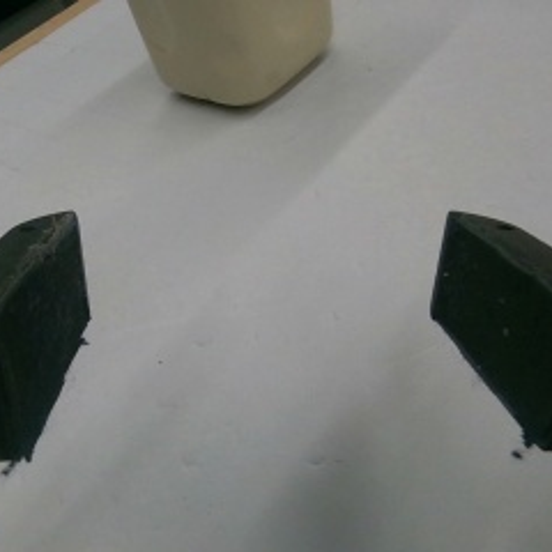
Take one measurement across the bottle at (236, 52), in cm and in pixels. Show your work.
Physical size: about 9.0 cm
Opposite edges: (148, 52), (320, 52)
Size in the image = 320 - 148 = 172 px
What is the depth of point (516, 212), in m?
0.170
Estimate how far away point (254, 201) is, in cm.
20.9
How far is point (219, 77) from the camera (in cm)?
24.1
